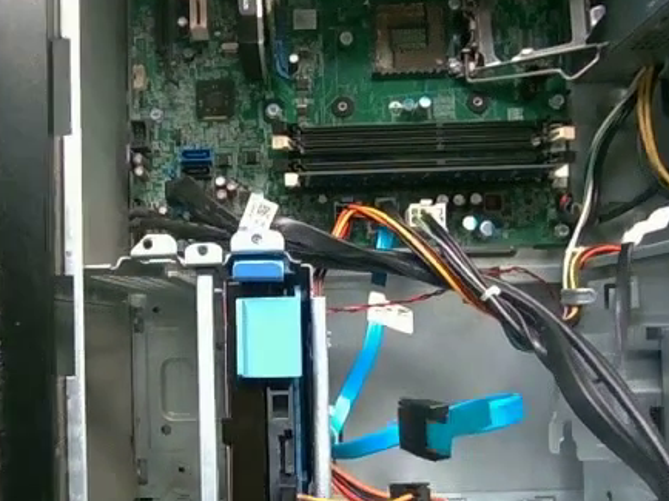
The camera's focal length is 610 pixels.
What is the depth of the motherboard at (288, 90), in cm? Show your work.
Actual size ≈ 24.3 cm
Edge pixels: (131, 90), (568, 90)
Apparent size = 568 − 131 = 437 px
Depth = focal length × actual size / apparent size = 610 × 24.3 / 437 = 33.9 cm
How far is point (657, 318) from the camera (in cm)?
26.2
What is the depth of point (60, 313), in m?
0.190
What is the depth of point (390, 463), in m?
0.354
